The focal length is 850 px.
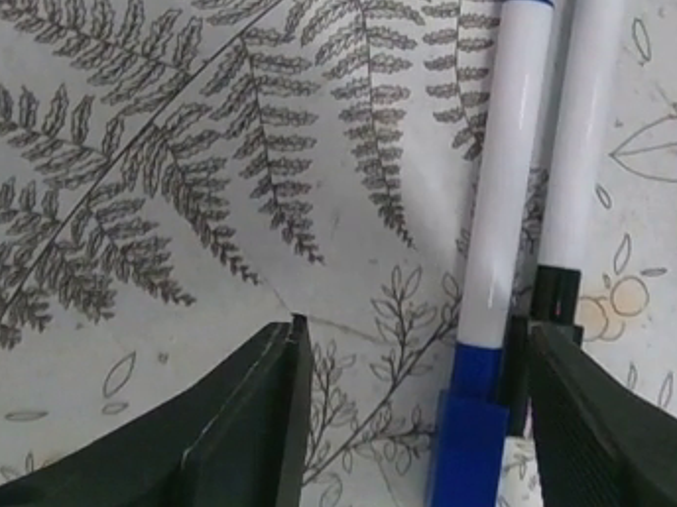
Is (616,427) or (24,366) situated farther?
(24,366)

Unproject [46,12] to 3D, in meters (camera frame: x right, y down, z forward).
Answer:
(-0.053, -0.044, 0.159)

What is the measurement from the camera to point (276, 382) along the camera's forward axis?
118 millimetres

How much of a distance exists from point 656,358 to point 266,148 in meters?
0.091

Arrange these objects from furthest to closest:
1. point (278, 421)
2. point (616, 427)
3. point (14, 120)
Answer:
point (14, 120) > point (278, 421) > point (616, 427)

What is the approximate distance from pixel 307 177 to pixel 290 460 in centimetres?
6.1

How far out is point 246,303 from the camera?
0.165 m

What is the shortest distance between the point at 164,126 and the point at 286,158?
23 millimetres

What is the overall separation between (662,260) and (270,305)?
81 mm

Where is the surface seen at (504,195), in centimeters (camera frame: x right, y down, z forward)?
(3.2, -1.1, 16.2)

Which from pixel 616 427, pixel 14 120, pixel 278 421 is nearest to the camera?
pixel 616 427

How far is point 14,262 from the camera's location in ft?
0.529

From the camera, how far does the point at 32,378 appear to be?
0.163 m

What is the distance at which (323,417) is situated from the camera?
0.167m

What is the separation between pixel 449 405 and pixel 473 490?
16mm

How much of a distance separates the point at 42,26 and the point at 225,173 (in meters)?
0.042

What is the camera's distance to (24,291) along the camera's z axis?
16.2cm

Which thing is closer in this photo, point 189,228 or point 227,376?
point 227,376

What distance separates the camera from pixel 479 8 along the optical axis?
0.165m

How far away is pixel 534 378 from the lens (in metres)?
0.130

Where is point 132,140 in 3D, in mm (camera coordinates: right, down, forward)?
(-38, -21, 162)

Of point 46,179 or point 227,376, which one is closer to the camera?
point 227,376

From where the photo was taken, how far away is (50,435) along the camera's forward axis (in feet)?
0.536
